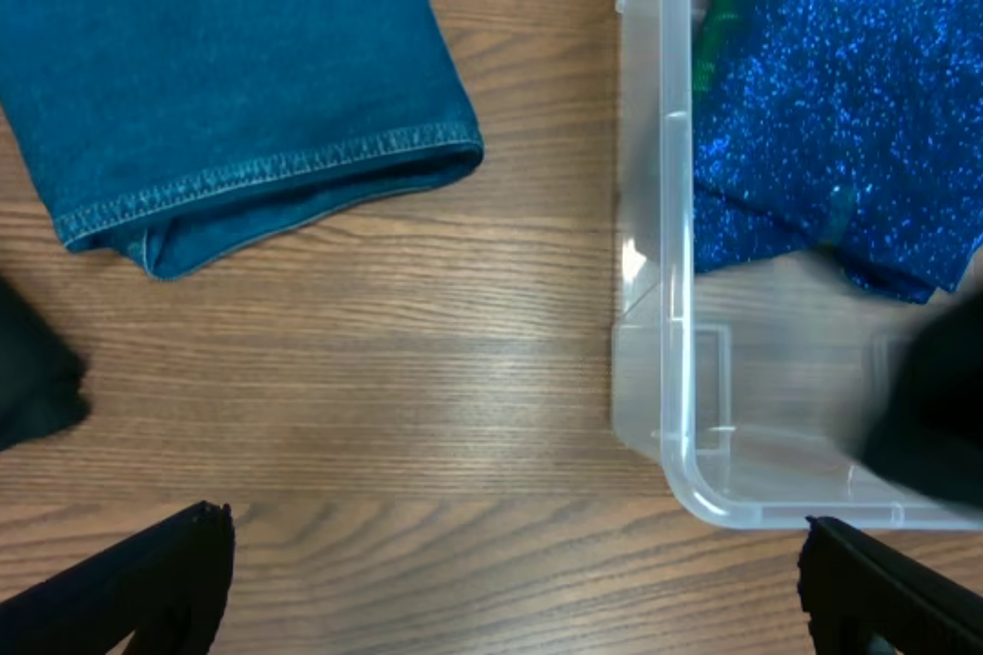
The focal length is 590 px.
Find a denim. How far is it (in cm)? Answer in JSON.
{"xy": [222, 117], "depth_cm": 28.6}
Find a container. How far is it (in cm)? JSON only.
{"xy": [756, 344], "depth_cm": 36.1}
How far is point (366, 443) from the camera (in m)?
0.33
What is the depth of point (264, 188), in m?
0.29
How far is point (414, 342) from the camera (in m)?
0.34
